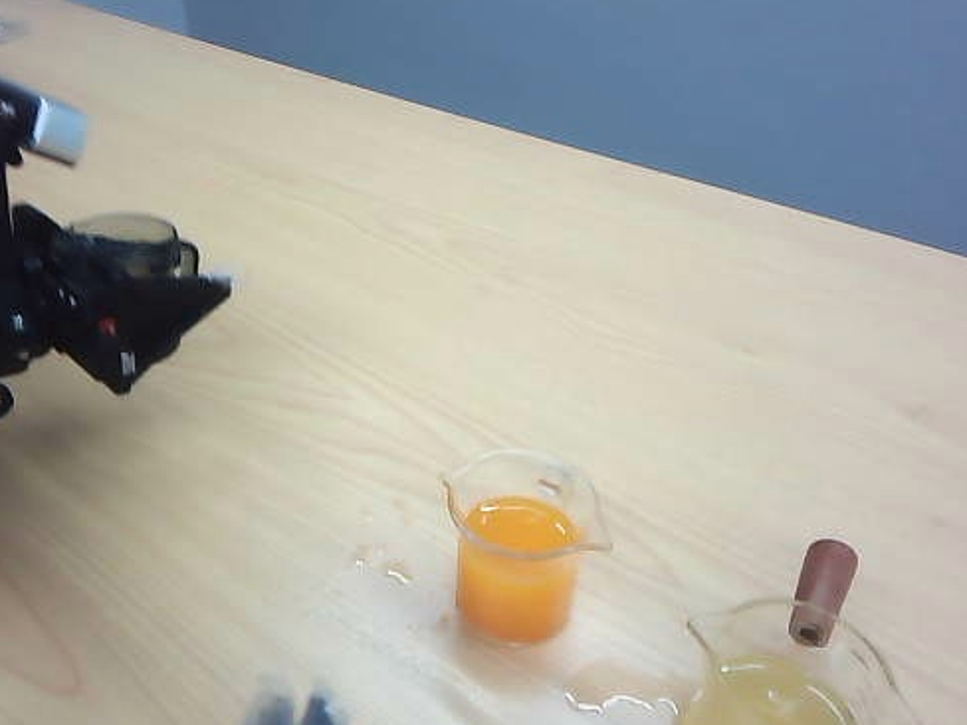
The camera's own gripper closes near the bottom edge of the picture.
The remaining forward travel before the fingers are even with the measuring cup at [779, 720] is 15.0 cm.
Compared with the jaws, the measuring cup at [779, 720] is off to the right.
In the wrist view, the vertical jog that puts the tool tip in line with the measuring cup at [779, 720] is 19.4 cm down.
